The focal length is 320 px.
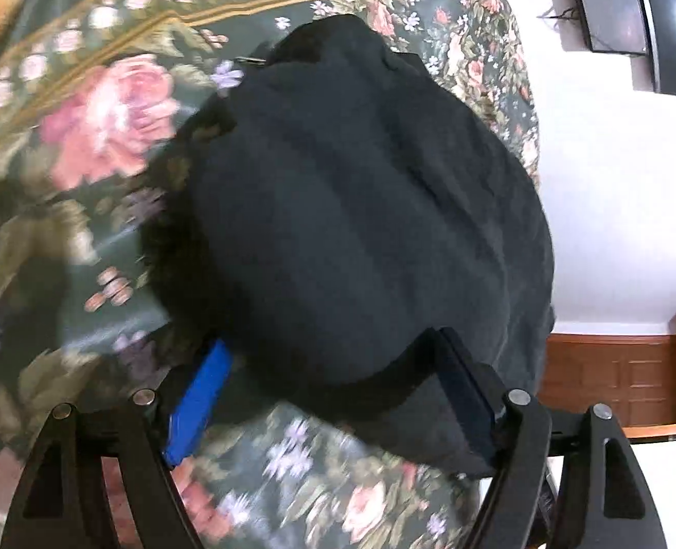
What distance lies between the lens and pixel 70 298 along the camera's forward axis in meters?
0.079

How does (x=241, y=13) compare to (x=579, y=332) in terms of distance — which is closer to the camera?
(x=241, y=13)

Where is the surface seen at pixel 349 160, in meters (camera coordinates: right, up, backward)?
(0.004, 0.037, -0.097)

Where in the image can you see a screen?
(609, 6)

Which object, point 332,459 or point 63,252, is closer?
point 63,252

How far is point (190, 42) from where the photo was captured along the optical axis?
0.099 metres

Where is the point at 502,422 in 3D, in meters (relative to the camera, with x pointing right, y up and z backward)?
(0.042, -0.039, -0.066)

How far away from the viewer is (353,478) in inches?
5.18

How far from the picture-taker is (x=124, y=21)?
0.243 feet

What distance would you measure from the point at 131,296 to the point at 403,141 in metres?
0.117

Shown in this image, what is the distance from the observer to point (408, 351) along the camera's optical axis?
4.06 inches

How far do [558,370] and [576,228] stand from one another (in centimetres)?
99.7

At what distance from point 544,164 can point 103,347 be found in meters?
1.613

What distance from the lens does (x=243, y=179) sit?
81 millimetres

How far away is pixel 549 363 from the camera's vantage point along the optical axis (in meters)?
1.765

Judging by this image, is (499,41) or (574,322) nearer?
(499,41)

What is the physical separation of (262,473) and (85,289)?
0.095 m

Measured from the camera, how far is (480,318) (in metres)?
0.121
